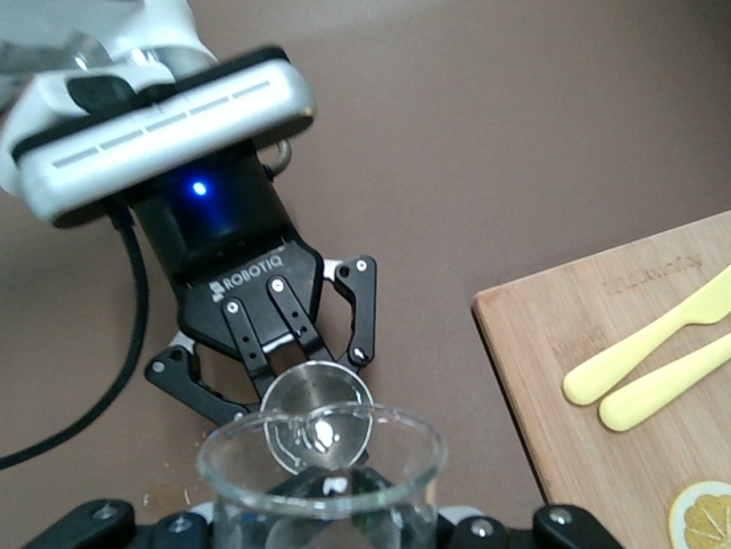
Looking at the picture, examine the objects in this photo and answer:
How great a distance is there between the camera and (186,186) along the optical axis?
0.721ft

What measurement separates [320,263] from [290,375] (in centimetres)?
5.4

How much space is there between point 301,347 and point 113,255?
0.887 ft

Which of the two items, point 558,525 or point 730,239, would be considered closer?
point 558,525

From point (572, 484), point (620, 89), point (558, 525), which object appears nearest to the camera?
point (558, 525)

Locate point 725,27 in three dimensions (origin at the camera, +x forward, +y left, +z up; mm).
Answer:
(425, -300, 206)

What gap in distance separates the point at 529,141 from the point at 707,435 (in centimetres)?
24.2

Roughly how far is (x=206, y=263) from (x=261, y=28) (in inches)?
13.72

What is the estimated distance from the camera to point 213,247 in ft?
0.732

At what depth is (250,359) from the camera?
0.217 metres

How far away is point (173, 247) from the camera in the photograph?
0.224 m

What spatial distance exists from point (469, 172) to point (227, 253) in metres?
0.237

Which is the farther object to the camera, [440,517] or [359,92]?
[359,92]

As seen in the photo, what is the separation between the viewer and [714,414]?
0.982 feet

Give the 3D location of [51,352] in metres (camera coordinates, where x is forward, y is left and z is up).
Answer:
(0.394, 0.239, -0.060)

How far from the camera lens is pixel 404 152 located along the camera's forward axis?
0.420 meters

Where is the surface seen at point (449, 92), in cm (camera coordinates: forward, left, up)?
(43.6, -7.1, 15.3)

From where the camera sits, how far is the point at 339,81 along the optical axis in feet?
1.495

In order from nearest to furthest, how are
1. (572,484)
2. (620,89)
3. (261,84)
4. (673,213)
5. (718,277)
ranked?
(261,84) < (572,484) < (718,277) < (673,213) < (620,89)

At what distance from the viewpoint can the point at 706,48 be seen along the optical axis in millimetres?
419

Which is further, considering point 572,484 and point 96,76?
point 572,484

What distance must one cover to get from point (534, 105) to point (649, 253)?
0.510ft

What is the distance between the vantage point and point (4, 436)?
14.71 inches
